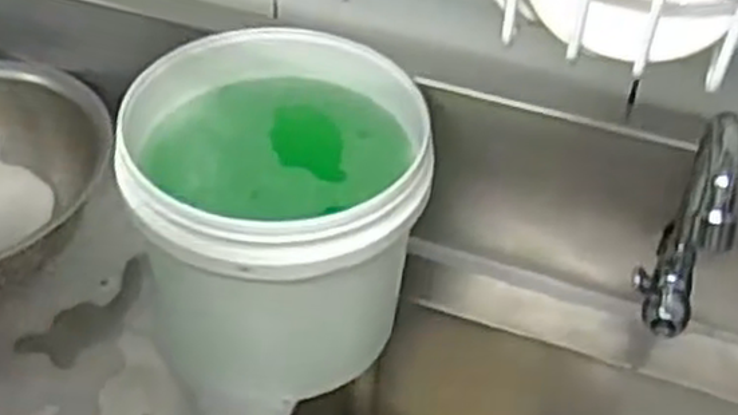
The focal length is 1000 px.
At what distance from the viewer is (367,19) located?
83.3 cm

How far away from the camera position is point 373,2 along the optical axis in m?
0.827

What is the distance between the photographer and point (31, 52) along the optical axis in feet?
3.156

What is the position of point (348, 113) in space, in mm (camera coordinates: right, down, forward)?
(-15, -72, 758)

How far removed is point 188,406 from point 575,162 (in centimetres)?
38.2

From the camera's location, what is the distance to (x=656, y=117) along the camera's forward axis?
30.49 inches

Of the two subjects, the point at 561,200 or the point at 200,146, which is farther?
the point at 561,200

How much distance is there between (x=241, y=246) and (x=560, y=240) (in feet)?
1.102

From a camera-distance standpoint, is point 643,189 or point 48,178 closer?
point 643,189

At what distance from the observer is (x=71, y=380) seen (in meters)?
0.792

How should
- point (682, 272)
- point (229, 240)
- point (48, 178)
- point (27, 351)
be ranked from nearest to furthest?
point (229, 240) < point (682, 272) < point (27, 351) < point (48, 178)

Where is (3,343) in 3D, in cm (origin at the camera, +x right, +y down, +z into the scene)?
(-29.8, 11.1, 81.5)

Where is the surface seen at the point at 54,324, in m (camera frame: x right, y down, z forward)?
(-0.264, 0.098, 0.839)

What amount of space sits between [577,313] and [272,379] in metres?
0.280

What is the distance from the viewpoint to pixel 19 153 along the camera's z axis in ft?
3.085

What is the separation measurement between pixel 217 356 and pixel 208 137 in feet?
0.548

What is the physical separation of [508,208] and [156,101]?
1.073ft

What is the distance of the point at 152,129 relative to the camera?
0.759 meters

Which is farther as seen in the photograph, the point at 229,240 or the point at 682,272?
the point at 682,272

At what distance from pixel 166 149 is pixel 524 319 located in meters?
0.340

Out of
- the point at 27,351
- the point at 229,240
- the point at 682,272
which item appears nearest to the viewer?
the point at 229,240

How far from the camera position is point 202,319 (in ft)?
2.455

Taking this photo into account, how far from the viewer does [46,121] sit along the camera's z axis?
3.042 feet
